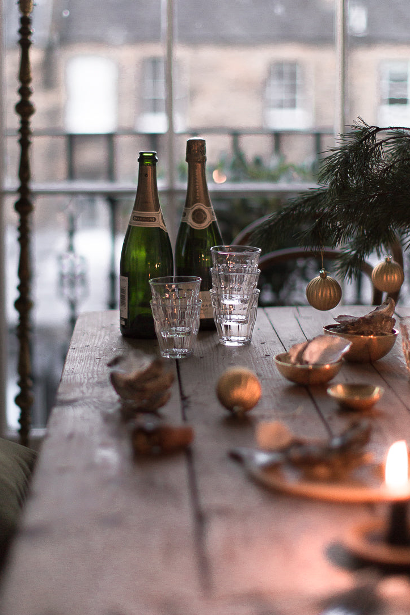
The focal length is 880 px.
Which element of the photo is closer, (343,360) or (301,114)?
(343,360)

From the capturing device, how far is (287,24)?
9.05 feet

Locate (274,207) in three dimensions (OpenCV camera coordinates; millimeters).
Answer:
(223, -321, 2843)

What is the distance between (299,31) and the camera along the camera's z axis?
9.08ft

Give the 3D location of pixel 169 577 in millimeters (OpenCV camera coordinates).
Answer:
(-28, 211, 698)

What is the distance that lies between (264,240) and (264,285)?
128 centimetres

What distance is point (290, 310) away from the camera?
1.84 meters

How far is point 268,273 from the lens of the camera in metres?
2.99

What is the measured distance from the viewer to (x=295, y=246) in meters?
2.53

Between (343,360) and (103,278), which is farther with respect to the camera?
(103,278)

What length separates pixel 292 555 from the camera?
2.42ft

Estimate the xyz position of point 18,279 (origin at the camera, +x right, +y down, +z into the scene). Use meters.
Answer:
(-0.57, -0.08, 2.68)

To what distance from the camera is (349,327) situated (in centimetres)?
142

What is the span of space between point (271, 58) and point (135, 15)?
452 mm

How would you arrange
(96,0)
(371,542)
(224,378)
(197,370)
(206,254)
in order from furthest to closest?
(96,0) → (206,254) → (197,370) → (224,378) → (371,542)

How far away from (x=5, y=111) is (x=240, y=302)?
1.58m

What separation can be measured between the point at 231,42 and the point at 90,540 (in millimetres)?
2259

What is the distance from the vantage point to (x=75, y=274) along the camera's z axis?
3.03m

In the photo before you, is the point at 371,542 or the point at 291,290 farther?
the point at 291,290

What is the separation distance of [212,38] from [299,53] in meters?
0.28

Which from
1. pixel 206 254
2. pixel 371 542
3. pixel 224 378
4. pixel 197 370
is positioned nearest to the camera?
pixel 371 542

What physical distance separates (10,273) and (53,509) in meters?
2.08

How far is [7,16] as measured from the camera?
2.68 meters
